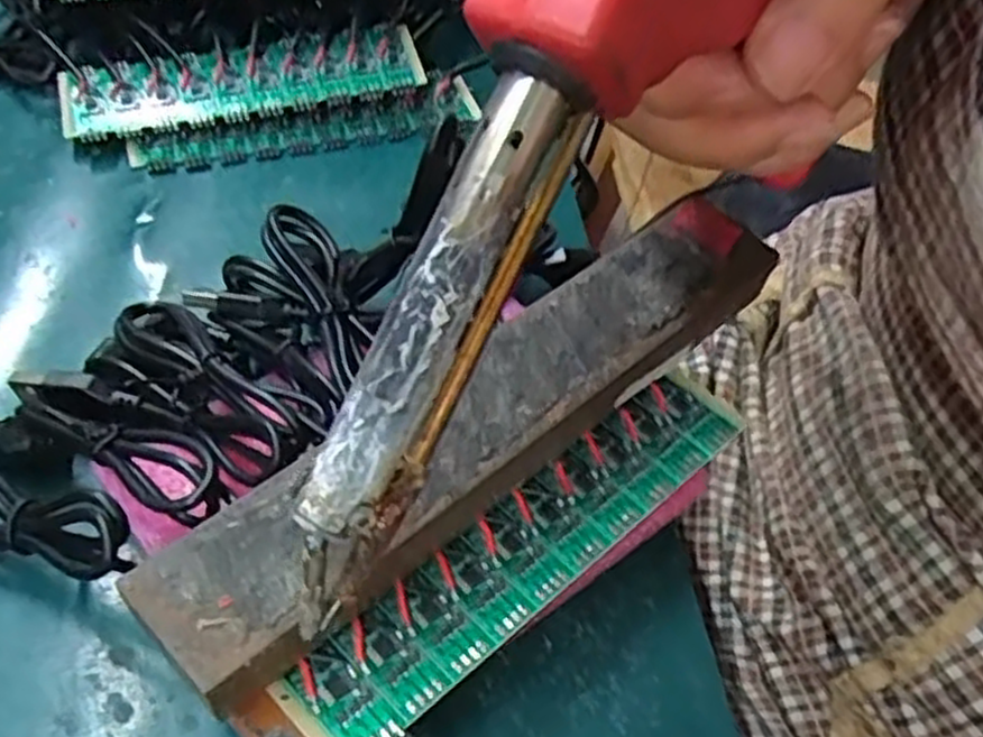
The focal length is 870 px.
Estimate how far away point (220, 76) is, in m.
0.351
